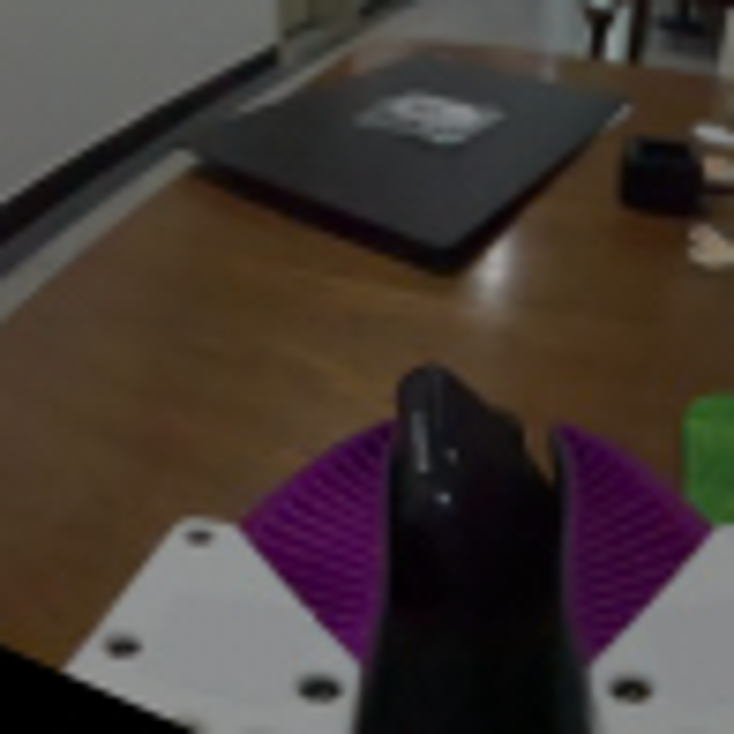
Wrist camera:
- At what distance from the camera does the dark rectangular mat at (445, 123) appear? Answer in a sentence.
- The distance between the camera and the dark rectangular mat at (445, 123) comes out to 44.7 centimetres.
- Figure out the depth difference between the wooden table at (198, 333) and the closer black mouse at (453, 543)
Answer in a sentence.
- The depth of the wooden table at (198, 333) exceeds that of the black mouse at (453, 543) by 17.9 centimetres.
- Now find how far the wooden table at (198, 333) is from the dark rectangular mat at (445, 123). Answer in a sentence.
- The segment joining the dark rectangular mat at (445, 123) and the wooden table at (198, 333) has a length of 25.6 centimetres.
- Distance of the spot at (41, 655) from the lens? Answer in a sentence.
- Judging by eye, the spot at (41, 655) is 17.6 centimetres from the camera.
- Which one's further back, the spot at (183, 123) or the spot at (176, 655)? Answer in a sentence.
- Seen from the camera, of the spot at (183, 123) and the spot at (176, 655) the further one is the spot at (183, 123).
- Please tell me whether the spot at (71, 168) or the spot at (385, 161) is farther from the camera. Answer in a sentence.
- Between the spot at (71, 168) and the spot at (385, 161), the one lying at greater depth is the spot at (71, 168).
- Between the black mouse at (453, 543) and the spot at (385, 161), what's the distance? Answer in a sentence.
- Measured point to point, the black mouse at (453, 543) and the spot at (385, 161) are 32.8 centimetres apart.
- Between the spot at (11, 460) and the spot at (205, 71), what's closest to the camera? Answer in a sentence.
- Of the spot at (11, 460) and the spot at (205, 71), the camera is closer to the spot at (11, 460).
